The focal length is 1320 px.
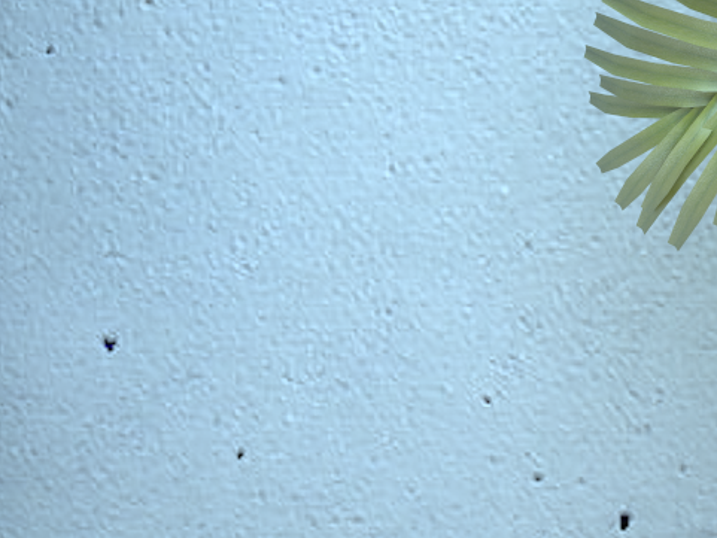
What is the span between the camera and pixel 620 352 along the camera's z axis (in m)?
0.97

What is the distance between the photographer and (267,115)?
3.23 ft

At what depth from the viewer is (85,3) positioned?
992 mm

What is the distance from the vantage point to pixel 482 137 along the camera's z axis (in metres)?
0.97

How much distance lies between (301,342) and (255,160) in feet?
0.46

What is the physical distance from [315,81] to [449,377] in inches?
9.5

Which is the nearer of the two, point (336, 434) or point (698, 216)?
point (698, 216)

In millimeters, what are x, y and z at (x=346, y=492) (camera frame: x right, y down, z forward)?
(-8, 165, 1003)

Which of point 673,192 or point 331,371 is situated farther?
point 331,371

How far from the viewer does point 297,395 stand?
3.28 feet

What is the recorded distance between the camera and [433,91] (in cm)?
97

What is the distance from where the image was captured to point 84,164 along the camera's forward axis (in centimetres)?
100

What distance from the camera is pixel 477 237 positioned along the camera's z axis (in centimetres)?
98

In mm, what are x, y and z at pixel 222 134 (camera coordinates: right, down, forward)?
(-100, -100, 990)

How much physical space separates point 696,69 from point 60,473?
24.1 inches

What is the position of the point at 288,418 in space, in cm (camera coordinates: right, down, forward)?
(-5, 11, 100)

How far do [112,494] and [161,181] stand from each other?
9.2 inches

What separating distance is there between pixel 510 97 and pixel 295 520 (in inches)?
13.8

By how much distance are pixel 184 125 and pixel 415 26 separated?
7.3 inches

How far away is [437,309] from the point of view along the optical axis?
0.98m

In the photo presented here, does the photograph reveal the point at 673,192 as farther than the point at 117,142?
No
